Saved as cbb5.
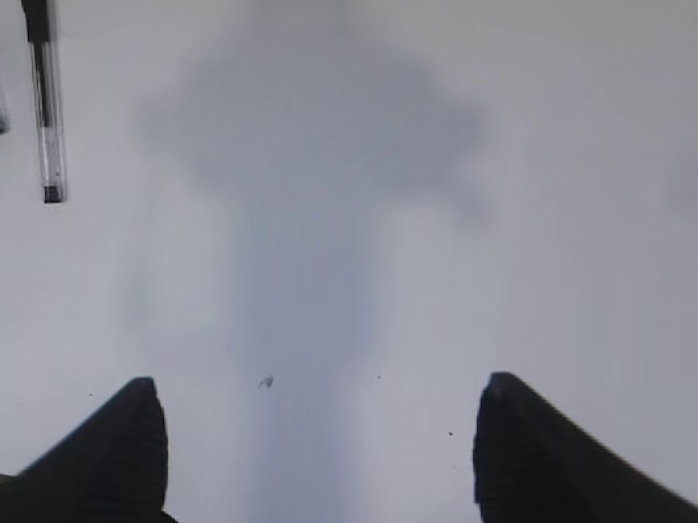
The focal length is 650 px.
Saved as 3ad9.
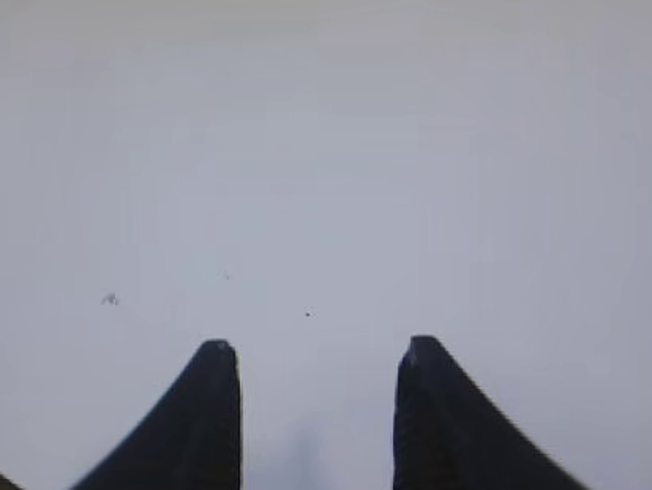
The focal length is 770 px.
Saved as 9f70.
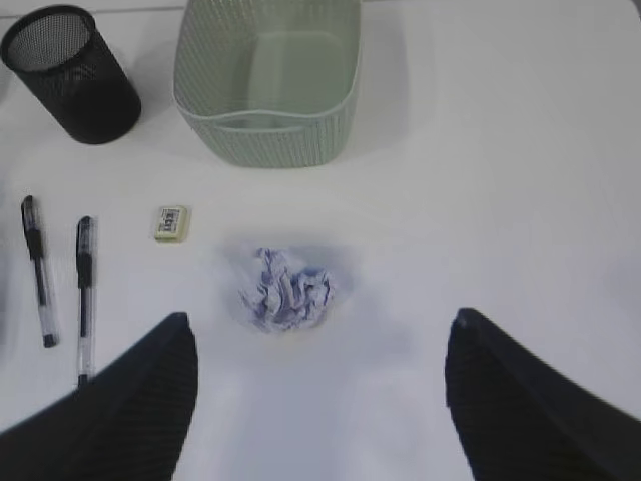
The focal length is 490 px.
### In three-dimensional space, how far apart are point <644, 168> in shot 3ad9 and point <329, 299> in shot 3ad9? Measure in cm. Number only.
17.9

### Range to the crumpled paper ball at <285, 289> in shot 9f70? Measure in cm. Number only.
36.4

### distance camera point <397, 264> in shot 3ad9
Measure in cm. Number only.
37.7

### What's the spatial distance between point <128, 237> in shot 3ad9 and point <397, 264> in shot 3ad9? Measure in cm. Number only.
13.5

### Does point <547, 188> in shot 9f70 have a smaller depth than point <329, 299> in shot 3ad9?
no

